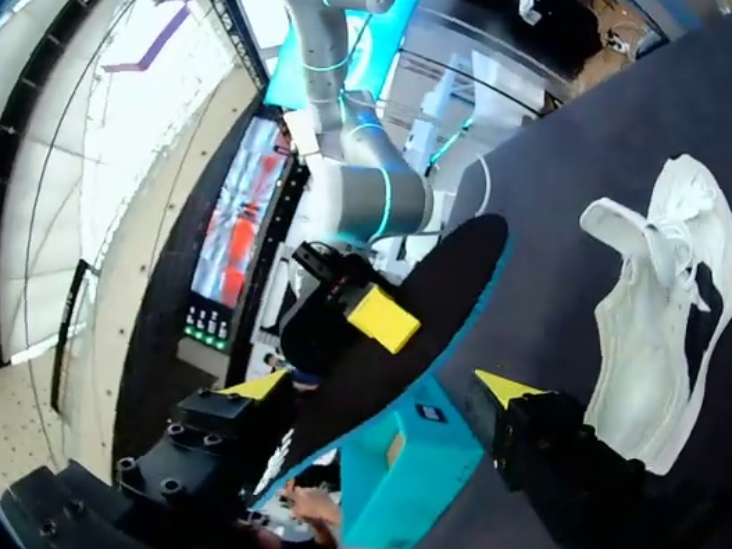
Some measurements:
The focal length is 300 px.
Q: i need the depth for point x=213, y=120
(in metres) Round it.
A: 4.9 m
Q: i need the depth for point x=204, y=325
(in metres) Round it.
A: 6.7 m
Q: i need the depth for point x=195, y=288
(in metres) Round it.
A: 6.6 m
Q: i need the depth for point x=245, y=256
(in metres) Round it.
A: 6.7 m
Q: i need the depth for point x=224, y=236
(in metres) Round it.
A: 6.5 m
